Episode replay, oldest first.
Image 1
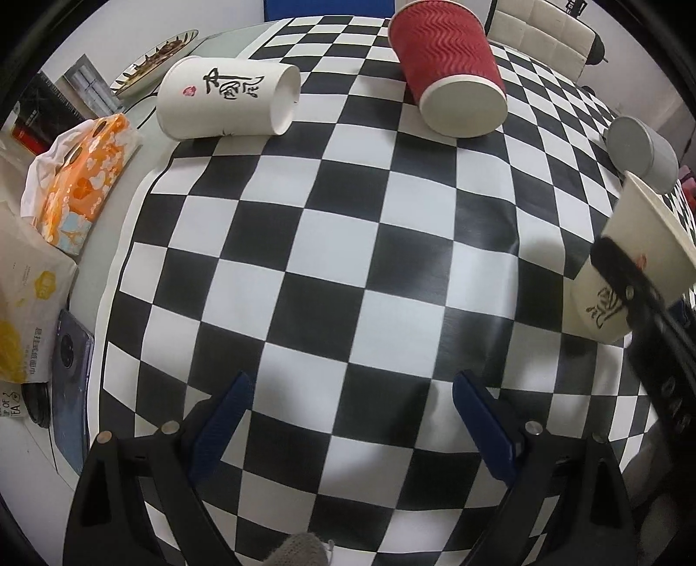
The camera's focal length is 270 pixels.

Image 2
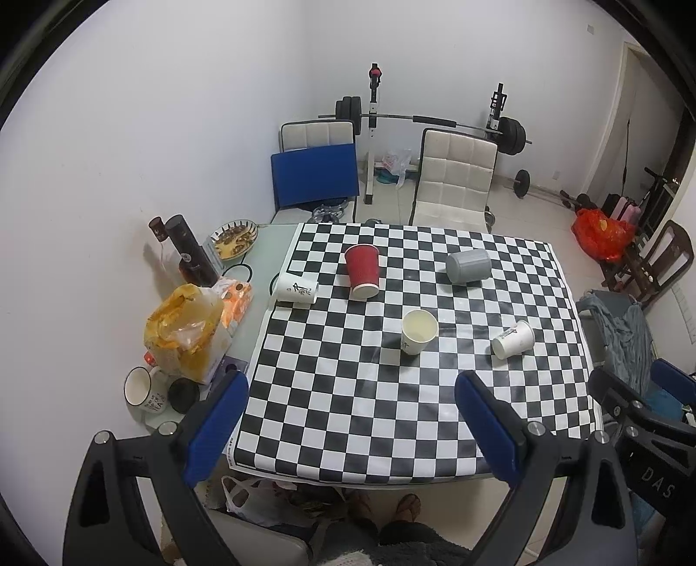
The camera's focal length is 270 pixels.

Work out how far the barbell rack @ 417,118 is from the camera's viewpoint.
1810 millimeters.
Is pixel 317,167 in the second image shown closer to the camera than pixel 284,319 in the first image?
No.
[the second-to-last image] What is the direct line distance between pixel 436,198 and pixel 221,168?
200 millimeters.
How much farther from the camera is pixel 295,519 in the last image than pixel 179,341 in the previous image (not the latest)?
683 millimeters.
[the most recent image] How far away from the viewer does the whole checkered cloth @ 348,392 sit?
581 millimeters.
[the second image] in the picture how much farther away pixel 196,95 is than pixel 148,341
196 millimeters.
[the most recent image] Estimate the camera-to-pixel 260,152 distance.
1178 millimeters.
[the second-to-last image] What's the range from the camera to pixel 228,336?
185 millimeters.
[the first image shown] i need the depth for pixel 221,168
216 millimeters.
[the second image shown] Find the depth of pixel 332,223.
913 millimeters.
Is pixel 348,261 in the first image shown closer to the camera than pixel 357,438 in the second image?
Yes.
